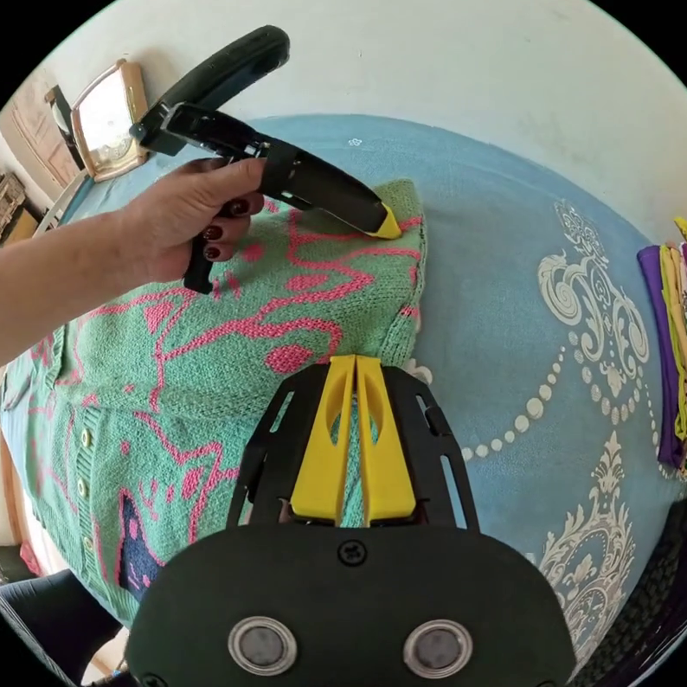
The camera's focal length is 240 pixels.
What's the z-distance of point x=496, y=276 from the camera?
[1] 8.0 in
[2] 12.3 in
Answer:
[1] 8.0 in
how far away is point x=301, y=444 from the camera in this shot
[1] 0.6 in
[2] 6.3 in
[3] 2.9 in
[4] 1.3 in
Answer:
[3] 2.9 in
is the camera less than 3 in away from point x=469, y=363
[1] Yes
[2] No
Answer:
[2] No
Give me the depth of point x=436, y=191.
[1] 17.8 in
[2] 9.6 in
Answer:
[2] 9.6 in
